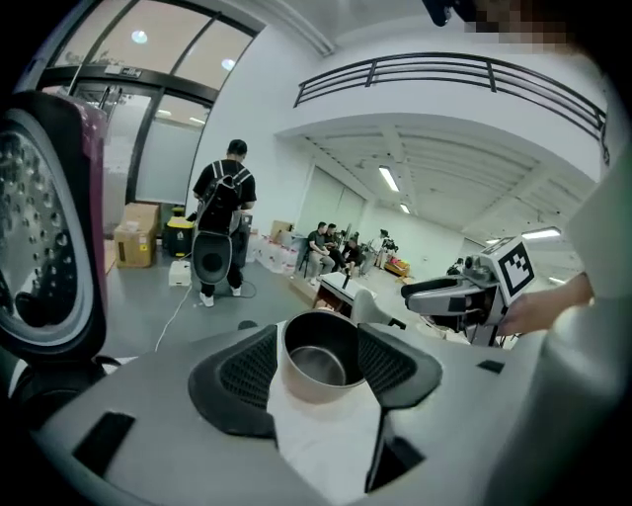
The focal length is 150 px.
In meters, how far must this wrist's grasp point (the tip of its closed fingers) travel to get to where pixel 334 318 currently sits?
0.348

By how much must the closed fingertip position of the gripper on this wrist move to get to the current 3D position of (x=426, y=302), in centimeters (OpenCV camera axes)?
(13.6, 1.4, 5.6)

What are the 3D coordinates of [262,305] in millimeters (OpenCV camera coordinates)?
(-629, 619, 1606)

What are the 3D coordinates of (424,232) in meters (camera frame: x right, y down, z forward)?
(3.975, -0.724, 4.815)

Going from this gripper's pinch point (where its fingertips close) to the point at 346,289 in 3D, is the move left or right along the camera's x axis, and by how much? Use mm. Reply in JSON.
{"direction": "right", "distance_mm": 302}

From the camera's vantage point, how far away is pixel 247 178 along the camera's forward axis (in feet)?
3.605

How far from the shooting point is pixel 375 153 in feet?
7.945

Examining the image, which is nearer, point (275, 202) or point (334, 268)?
point (275, 202)

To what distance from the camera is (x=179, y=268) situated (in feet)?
4.446

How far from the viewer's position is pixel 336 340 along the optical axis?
1.408ft

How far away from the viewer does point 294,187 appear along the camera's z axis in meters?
3.125

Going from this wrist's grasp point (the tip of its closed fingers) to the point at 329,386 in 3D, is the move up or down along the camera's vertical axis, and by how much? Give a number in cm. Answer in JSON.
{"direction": "down", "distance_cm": 19.0}

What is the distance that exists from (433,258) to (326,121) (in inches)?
214.63

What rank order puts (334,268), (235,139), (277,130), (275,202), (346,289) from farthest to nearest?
(334,268), (275,202), (277,130), (346,289), (235,139)

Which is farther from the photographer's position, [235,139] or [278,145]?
[278,145]

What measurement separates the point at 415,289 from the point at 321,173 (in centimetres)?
402.0

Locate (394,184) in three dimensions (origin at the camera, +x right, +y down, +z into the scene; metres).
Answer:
(1.646, -1.444, 2.797)

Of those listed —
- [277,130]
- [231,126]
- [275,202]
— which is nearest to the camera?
[231,126]

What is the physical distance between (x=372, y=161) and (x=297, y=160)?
161.6cm

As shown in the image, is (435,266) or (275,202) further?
(435,266)

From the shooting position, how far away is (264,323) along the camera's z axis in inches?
54.15

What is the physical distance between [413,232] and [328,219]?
332.7cm

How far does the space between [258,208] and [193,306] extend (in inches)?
82.51

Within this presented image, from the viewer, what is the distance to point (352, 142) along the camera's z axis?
7.717 feet

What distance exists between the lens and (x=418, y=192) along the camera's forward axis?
3.389 metres

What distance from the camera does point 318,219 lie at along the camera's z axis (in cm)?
423.1

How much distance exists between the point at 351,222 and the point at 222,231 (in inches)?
198.83
